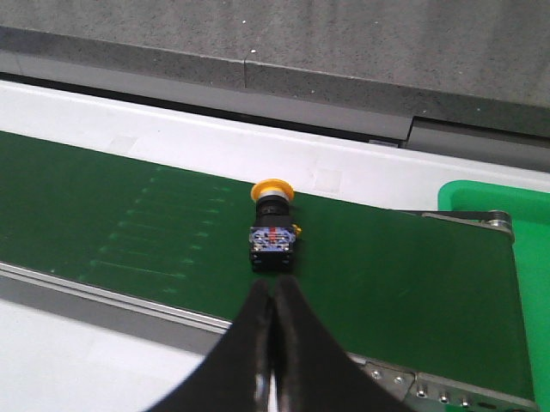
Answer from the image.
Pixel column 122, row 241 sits 361 mm from the camera.
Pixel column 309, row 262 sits 351 mm from the camera.
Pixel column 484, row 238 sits 373 mm from the camera.
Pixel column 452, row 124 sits 541 mm from the camera.
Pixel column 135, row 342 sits 374 mm from the camera.
